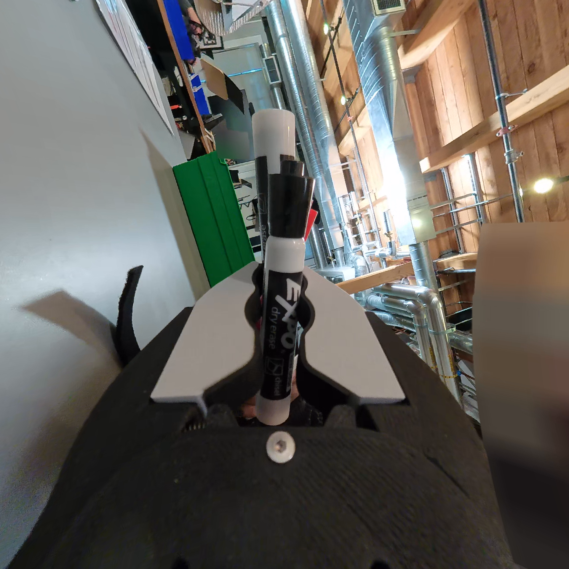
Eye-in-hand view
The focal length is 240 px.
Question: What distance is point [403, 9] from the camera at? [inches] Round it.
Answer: ~92 inches

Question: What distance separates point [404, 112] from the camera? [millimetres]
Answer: ~2529 millimetres

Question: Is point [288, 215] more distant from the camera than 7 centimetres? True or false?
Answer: True

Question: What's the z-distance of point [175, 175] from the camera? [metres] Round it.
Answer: ~0.46 metres

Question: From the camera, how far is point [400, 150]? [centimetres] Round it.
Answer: ~258 centimetres

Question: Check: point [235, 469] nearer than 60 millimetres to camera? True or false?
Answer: True

